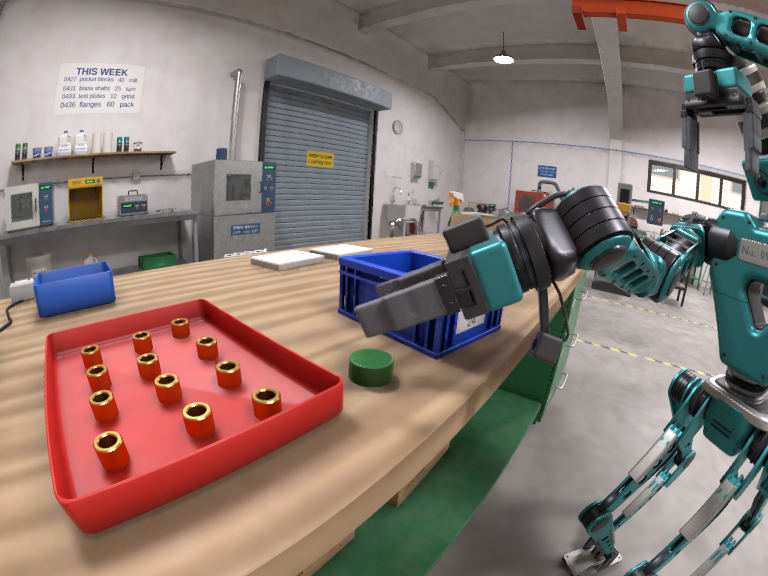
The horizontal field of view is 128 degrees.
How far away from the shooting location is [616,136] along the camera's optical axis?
20.400ft

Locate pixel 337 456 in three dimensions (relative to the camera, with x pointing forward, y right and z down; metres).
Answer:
(0.235, -0.035, 0.126)

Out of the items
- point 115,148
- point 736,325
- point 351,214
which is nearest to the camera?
point 736,325

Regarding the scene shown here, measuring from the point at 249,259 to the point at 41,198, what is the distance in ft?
10.167

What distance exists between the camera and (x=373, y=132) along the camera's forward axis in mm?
6141

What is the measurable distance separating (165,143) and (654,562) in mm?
4923

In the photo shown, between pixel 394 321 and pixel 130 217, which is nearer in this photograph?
pixel 394 321

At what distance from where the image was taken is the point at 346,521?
195 mm

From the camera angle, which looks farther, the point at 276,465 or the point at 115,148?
the point at 115,148

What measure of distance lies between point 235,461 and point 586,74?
919.9 centimetres

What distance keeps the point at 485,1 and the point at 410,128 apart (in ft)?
11.662

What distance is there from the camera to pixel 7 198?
1671 millimetres

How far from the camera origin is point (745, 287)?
0.392 m

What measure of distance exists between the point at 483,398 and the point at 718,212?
9091 millimetres

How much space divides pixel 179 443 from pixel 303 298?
1.304ft

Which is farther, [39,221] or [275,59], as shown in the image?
[275,59]

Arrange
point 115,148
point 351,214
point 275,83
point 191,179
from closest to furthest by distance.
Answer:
point 115,148 → point 191,179 → point 275,83 → point 351,214

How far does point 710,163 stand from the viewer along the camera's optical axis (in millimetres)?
4979

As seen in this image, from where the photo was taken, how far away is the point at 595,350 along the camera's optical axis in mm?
2420

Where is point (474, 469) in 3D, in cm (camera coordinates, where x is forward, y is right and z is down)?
(98.4, 29.3, 58.8)

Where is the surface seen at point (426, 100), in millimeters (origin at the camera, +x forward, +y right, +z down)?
(7264, 1003, -4423)

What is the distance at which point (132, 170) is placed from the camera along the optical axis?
10.187ft

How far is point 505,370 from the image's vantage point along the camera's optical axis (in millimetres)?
423
